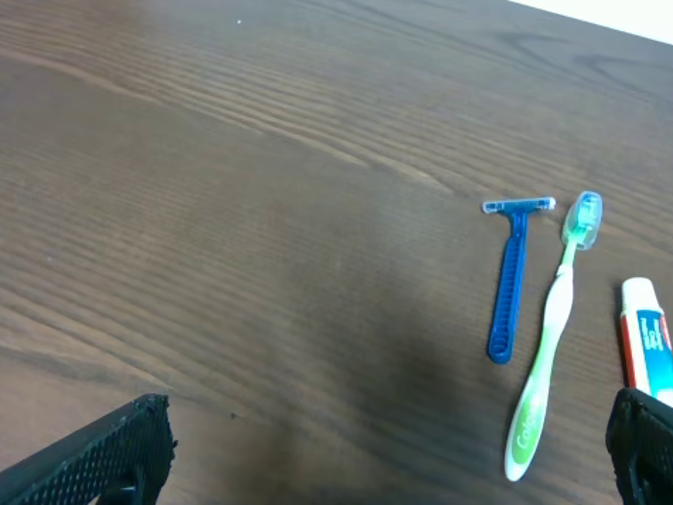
sensor-to-spot at pixel x=263, y=323 distance (centimetres):
23.6
sensor-to-spot at pixel x=357, y=436 distance (centimetres):
20.3
sensor-to-spot at pixel x=9, y=217 distance (centimetres):
26.9
sensor-to-spot at pixel x=330, y=369 distance (centimetres):
22.2
sensor-to-spot at pixel x=325, y=303 distance (centimetres):
24.5
sensor-to-spot at pixel x=139, y=86 distance (centimetres):
35.2
